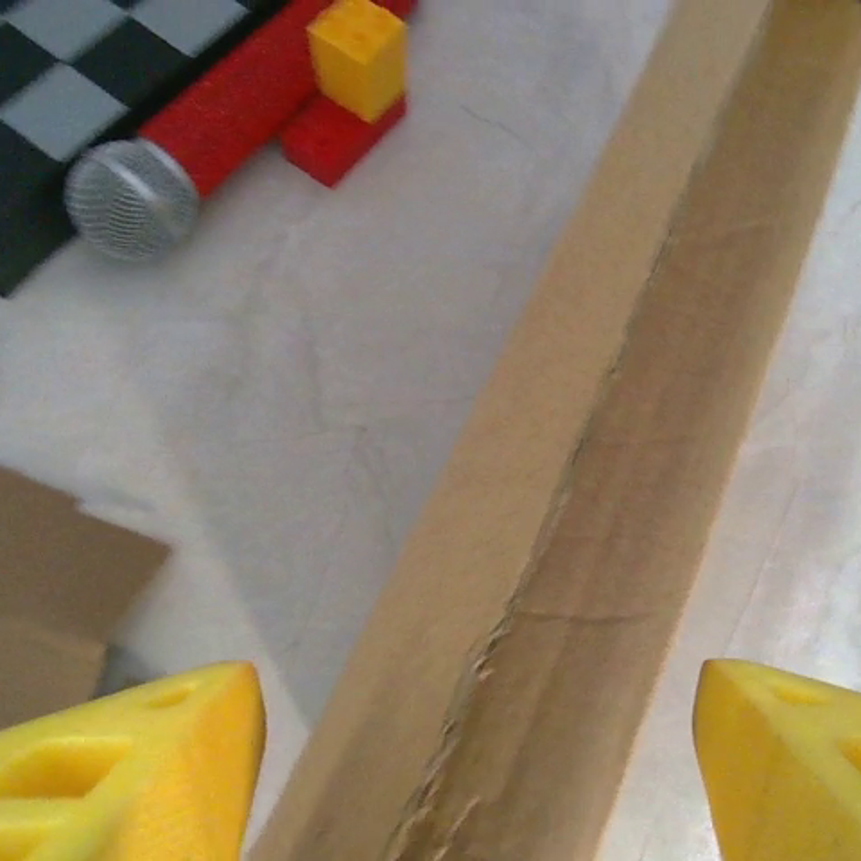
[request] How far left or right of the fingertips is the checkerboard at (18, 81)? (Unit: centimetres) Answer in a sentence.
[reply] The lateral shift required before the jaws line up with the checkerboard is 20.8 centimetres left.
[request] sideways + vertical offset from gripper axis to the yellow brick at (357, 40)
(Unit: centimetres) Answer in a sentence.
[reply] The gripper is lined up with the yellow brick at (357, 40) once it moves 5.2 centimetres left and 9.3 centimetres up.
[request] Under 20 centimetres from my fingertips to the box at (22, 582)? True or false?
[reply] false
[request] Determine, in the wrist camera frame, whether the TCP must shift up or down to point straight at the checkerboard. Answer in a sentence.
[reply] From the wrist cam's viewpoint, getting the tool on the checkerboard means going up.
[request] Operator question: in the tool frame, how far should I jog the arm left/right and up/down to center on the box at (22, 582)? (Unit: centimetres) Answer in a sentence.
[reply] The sideways and vertical offset from the gripper's axis to the box at (22, 582) is 17.7 centimetres left and 10.0 centimetres down.
